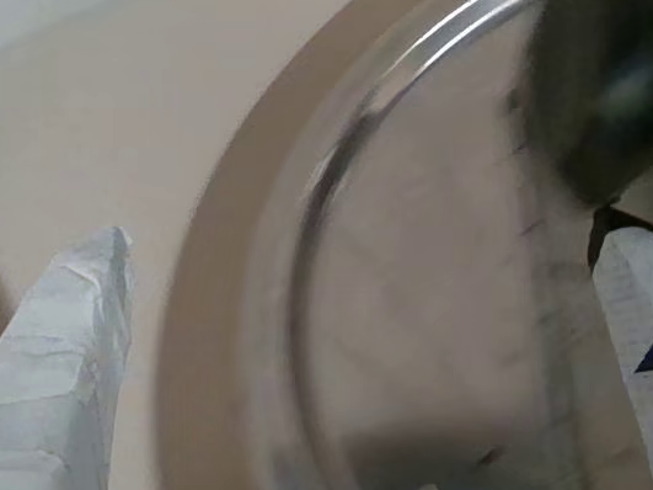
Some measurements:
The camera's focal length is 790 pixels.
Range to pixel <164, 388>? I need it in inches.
Roughly 8.7 in.
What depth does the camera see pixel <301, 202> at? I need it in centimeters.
Approximately 23.3 cm.
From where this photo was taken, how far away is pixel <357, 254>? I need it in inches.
8.7 in or so.
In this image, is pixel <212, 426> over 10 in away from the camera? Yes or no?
No.
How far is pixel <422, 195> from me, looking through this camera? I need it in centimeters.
Close to 22.6 cm.
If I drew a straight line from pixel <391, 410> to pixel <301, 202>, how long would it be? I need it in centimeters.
Just about 6.9 cm.
